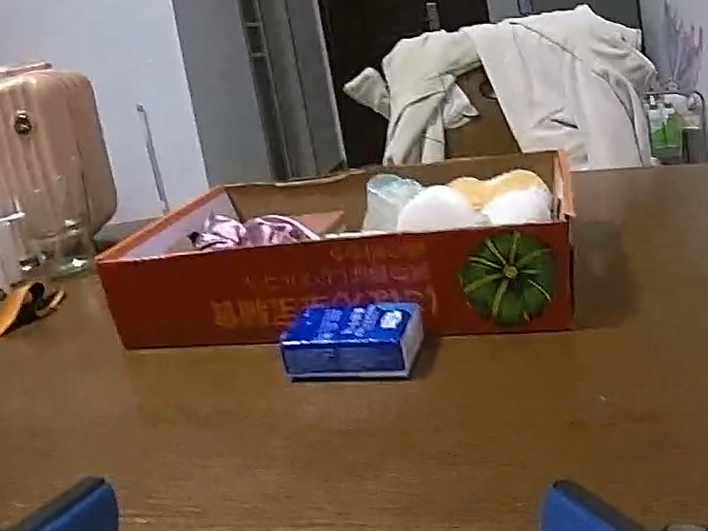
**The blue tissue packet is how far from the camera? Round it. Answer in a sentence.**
Looking through the camera, the blue tissue packet is about 40 cm away.

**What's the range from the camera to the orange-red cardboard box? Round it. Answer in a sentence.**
Judging by eye, the orange-red cardboard box is 45 cm from the camera.

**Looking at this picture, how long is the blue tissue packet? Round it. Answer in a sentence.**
At full length, the blue tissue packet measures close to 8 cm.

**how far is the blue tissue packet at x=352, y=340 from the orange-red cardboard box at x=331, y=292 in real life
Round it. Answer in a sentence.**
Measured point to point, the orange-red cardboard box and the blue tissue packet are 6 cm apart.

